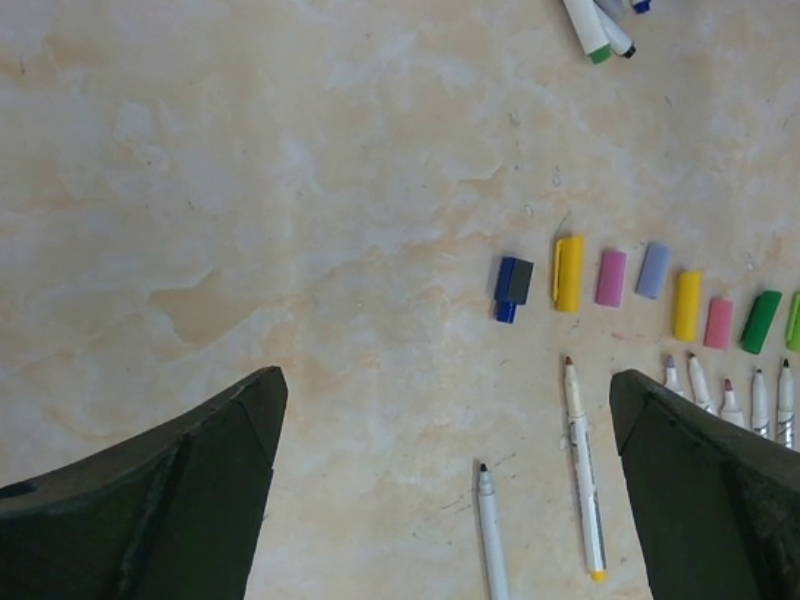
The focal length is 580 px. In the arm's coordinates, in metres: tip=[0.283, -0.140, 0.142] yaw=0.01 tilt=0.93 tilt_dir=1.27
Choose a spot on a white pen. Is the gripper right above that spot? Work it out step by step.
White pen: pixel (593, 544)
Where the gripper would land: (348, 352)
Gap right in the image ≈ 0.142 m
Gap up in the image ≈ -0.114 m
Image right, in the arm's axes = (cos(yaw), sin(yaw)) = (cos(0.01), sin(0.01)) = (1.000, 0.010)
Image up, in the arm's axes = (-sin(yaw), cos(yaw)) = (-0.010, 1.000)
Move = gap right × image right + gap up × image up = 0.142 × (1.000, 0.010) + (-0.114) × (-0.010, 1.000) = (0.143, -0.113) m
Goal = tip + move = (0.283, -0.140) + (0.143, -0.113) = (0.426, -0.253) m
Distance to move = √(0.143² + (-0.113)²) = 0.182 m
Lined up (within 0.02 m)? 0.182 ≥ 0.02, so no
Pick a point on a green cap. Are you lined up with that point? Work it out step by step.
Green cap: pixel (764, 310)
Where the gripper would land: (348, 352)
Gap right in the image ≈ 0.264 m
Gap up in the image ≈ 0.019 m
Image right, in the arm's axes = (cos(yaw), sin(yaw)) = (cos(0.01), sin(0.01)) = (1.000, 0.010)
Image up, in the arm's axes = (-sin(yaw), cos(yaw)) = (-0.010, 1.000)
Move = gap right × image right + gap up × image up = 0.264 × (1.000, 0.010) + 0.019 × (-0.010, 1.000) = (0.264, 0.022) m
Goal = tip + move = (0.283, -0.140) + (0.264, 0.022) = (0.547, -0.118) m
Distance to move = √(0.264² + 0.022²) = 0.265 m
Lined up (within 0.02 m)? 0.265 ≥ 0.02, so no
